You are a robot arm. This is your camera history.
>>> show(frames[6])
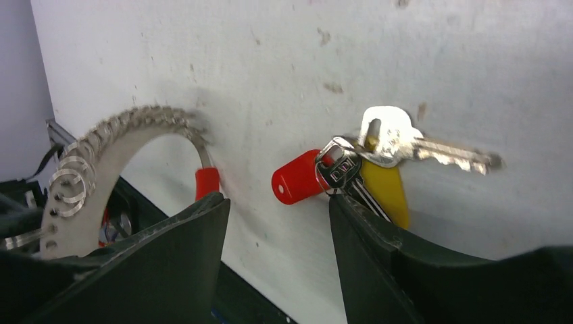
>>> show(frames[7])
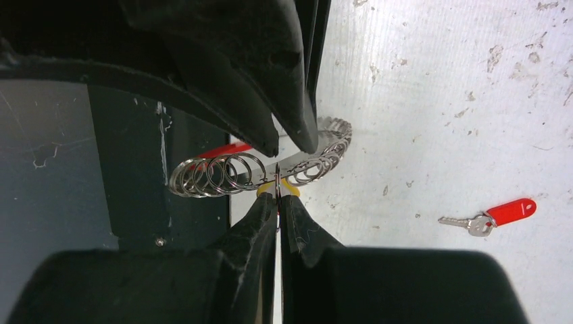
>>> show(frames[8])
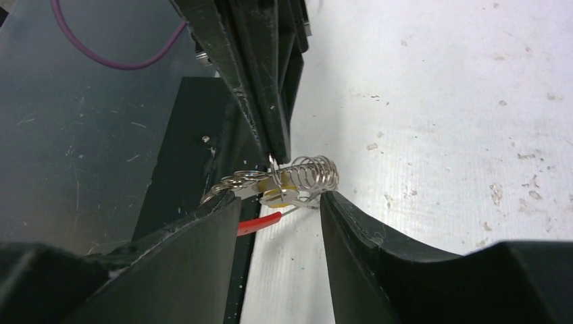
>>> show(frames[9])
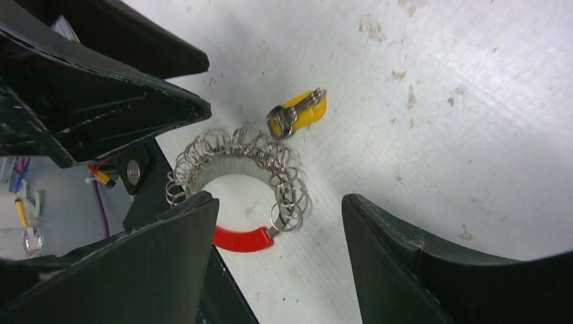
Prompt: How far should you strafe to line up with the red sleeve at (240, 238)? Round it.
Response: 0.04 m left

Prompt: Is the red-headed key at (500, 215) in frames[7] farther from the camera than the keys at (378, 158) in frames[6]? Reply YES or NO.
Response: YES

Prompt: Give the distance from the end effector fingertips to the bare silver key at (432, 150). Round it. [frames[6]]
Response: 0.07 m

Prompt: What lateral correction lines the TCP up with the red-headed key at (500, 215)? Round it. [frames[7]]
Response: 0.22 m right

